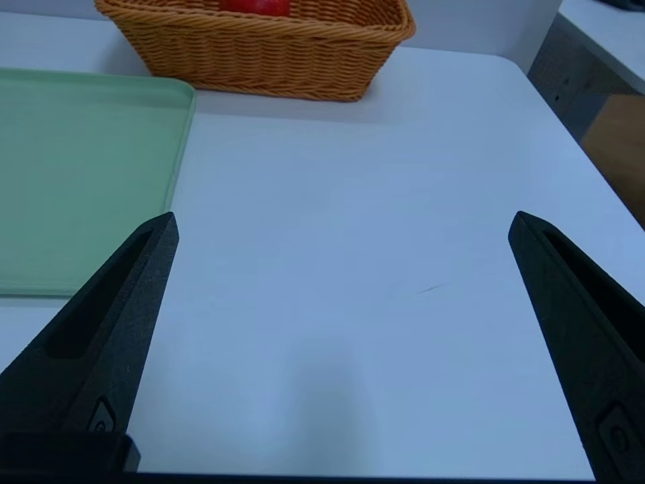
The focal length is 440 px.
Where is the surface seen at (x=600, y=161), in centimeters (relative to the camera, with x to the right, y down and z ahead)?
(107.4, -31.1, 172.4)

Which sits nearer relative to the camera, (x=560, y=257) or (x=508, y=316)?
(x=560, y=257)

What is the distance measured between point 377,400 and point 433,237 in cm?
14.5

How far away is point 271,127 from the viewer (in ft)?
1.384

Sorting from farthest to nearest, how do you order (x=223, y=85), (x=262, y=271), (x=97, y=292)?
(x=223, y=85)
(x=262, y=271)
(x=97, y=292)

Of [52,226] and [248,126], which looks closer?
[52,226]

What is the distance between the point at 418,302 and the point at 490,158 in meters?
0.203

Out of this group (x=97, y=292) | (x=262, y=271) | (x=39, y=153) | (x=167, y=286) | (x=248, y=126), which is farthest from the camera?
(x=248, y=126)

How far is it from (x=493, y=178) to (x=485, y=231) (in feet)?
0.249

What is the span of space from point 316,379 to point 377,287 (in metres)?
0.082

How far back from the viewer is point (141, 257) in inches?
3.77

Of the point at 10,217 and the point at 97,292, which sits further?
the point at 10,217

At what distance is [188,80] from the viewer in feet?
1.463

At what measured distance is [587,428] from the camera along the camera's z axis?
85mm

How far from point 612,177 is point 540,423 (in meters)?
1.742

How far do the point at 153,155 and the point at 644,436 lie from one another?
1.215 ft

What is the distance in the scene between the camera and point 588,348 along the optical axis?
8.5cm

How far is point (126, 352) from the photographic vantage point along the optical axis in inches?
3.30

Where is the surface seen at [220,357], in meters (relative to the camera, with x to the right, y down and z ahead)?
(-0.060, 0.068, 0.253)

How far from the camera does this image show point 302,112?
0.446 metres

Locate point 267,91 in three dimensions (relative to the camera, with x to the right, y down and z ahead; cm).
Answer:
(-5.8, -15.8, 45.6)

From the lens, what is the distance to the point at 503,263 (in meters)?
0.335

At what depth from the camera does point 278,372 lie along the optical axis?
0.251 metres
